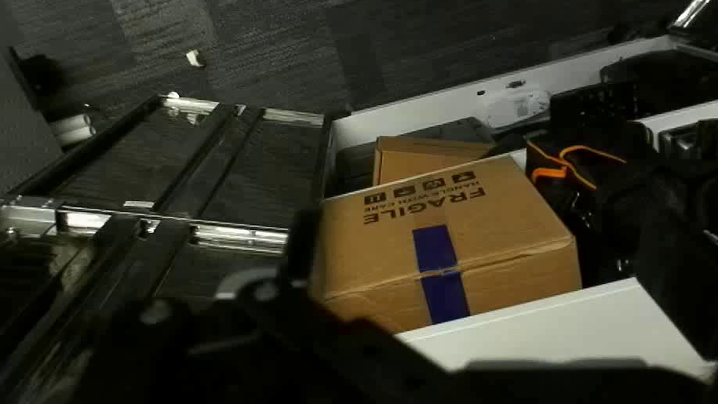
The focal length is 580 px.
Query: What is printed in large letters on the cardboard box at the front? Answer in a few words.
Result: The word "FRAGILE", upside down
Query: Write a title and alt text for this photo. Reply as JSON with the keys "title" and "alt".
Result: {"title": "Cardboard box among stored gear", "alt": "A cardboard box with blue tape sits in a white container among dark items, next to a black case with metal edges on a dark carpet."}
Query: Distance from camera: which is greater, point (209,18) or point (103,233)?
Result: Point (209,18)
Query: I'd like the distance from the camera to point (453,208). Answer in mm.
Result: 858 mm
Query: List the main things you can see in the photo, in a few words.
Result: Cardboard boxes, white drawers or bins, black metal-edged case, dark items, carpet
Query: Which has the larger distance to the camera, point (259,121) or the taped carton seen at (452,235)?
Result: Point (259,121)
